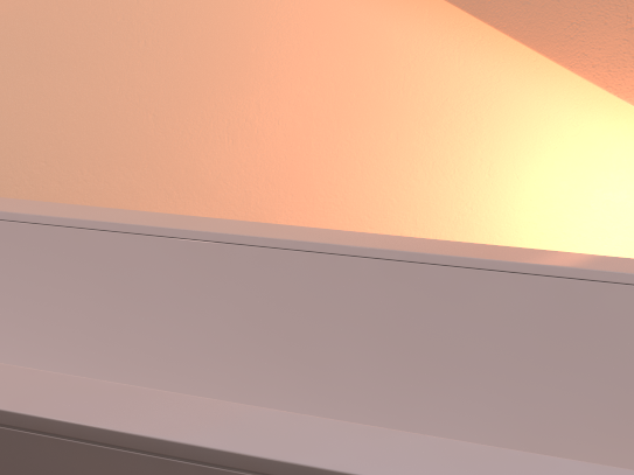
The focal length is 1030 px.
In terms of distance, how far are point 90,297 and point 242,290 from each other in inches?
10.3

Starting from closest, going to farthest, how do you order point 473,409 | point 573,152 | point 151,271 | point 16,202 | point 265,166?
point 473,409
point 151,271
point 16,202
point 573,152
point 265,166

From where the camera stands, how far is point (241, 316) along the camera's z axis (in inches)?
61.2

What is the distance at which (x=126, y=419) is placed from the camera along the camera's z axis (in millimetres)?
852

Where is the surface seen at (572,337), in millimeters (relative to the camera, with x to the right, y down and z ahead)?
(341, 135, 1421)

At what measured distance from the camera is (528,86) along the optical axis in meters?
2.86

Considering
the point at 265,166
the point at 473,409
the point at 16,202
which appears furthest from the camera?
the point at 265,166

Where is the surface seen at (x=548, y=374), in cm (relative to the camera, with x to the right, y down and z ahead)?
(31, 19, 144)

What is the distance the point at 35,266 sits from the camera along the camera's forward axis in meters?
1.64

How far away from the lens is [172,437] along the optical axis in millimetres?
823

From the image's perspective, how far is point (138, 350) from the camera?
1.62 metres

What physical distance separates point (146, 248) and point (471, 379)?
521 millimetres

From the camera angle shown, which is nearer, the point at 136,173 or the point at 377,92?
the point at 377,92

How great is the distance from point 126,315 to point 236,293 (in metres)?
0.19

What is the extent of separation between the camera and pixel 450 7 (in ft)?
9.43

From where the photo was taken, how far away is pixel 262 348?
1.56m

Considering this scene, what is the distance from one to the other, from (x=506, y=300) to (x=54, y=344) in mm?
728

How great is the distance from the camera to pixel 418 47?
9.58ft

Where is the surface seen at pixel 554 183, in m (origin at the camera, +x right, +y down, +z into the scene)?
(0.64, -0.15, 2.90)

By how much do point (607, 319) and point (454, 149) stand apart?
5.23 ft

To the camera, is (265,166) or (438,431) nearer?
(438,431)

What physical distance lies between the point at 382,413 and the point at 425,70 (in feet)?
5.23

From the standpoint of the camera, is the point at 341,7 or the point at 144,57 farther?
the point at 144,57
